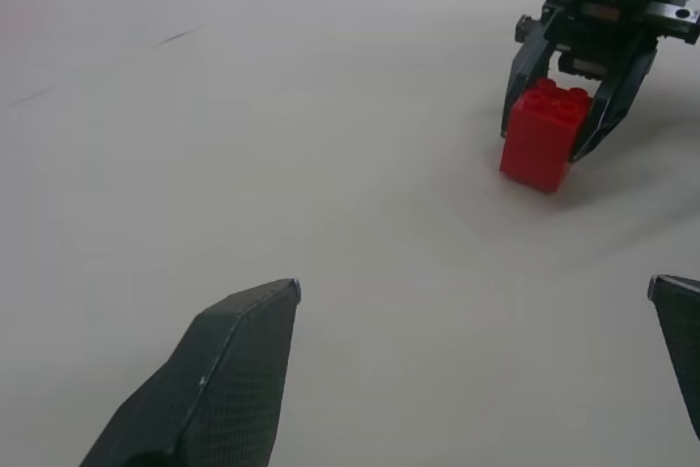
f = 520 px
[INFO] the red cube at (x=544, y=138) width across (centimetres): 3
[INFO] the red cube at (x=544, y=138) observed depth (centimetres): 24
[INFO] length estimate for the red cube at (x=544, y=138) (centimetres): 5
